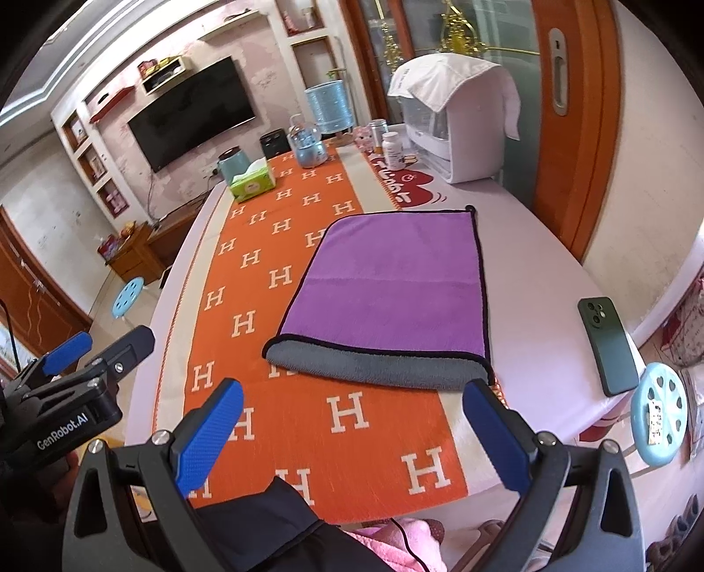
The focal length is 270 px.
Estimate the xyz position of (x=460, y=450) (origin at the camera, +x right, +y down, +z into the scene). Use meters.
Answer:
(0.114, 0.156, 0.237)

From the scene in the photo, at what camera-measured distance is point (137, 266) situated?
1975 mm

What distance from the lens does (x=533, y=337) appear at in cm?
29.1

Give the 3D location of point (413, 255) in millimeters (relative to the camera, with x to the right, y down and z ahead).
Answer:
(98, -76, 424)

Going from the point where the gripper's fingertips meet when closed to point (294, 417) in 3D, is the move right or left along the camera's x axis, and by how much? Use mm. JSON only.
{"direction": "left", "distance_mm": 73}

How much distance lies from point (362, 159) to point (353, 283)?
522 millimetres

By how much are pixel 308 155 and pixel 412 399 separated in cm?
76.1

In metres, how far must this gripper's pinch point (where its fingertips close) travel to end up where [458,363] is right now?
0.195

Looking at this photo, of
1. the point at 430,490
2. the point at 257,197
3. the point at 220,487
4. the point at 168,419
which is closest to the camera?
the point at 430,490

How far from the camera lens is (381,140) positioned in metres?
0.687

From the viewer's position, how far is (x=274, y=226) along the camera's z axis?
0.596 m

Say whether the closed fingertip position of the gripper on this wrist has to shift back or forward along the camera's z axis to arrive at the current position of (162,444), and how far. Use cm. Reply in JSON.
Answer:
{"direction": "back", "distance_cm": 6.8}

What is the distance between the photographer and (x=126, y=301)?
46.09 inches

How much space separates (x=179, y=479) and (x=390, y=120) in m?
1.837

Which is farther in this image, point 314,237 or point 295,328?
point 314,237

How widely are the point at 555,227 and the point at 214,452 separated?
0.579m

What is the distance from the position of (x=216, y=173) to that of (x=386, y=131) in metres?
1.988

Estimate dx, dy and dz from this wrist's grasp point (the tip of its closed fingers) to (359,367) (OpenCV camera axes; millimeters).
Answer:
(6, 41, 187)

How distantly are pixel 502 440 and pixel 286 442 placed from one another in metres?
0.279

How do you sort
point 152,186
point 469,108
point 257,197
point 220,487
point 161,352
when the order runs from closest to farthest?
point 220,487 → point 469,108 → point 161,352 → point 257,197 → point 152,186

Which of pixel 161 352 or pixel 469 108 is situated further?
pixel 161 352

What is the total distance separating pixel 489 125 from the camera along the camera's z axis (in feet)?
1.359

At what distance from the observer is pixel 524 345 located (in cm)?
29.0

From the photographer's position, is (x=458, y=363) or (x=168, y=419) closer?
(x=458, y=363)

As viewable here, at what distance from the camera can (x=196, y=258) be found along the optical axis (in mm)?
615

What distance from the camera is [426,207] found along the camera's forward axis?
0.510 metres

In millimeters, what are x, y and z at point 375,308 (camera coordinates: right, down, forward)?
(32, 8, 376)
